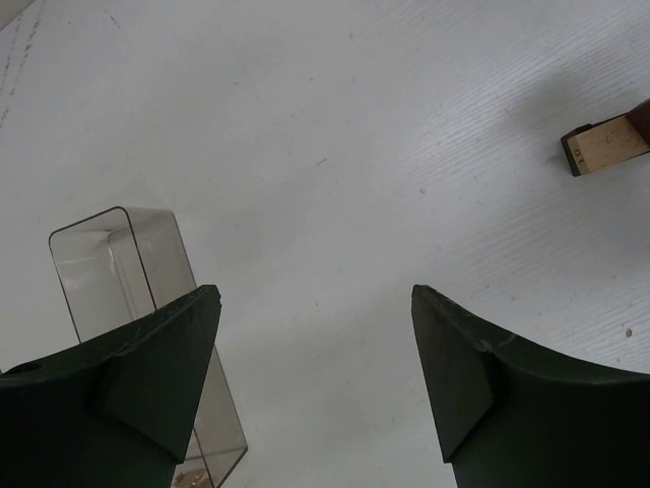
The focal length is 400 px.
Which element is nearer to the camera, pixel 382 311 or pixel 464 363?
pixel 464 363

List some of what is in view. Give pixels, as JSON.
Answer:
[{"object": "clear plastic rectangular box", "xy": [112, 264]}]

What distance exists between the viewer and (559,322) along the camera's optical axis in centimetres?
28.3

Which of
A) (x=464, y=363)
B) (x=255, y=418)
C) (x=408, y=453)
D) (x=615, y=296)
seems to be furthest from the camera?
(x=255, y=418)

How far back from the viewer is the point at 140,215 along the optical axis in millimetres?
305

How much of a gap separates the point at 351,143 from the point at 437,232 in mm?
94

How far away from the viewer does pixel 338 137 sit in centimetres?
31.0

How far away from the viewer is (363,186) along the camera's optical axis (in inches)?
12.16

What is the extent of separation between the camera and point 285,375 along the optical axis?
334mm

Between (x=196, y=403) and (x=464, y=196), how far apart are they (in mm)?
236

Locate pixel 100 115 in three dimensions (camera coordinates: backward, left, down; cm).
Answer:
(-35.9, 20.8, -12.2)

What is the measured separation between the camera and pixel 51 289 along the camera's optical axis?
38.5 cm

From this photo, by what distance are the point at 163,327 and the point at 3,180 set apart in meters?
0.413

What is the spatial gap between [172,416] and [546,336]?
0.885ft

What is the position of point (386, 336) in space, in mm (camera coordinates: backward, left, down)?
(-313, -46, 68)

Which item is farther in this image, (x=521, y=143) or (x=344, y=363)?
(x=344, y=363)

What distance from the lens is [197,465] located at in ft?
1.149

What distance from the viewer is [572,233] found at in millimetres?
278
